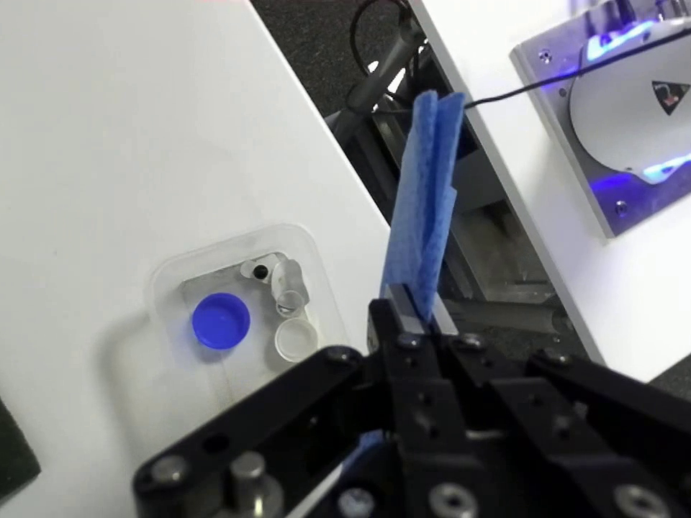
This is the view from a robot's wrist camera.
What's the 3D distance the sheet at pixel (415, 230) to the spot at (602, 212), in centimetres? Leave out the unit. 53.1
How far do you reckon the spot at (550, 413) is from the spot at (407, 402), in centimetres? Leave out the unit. 2.6
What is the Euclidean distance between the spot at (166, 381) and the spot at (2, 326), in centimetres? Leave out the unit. 11.3
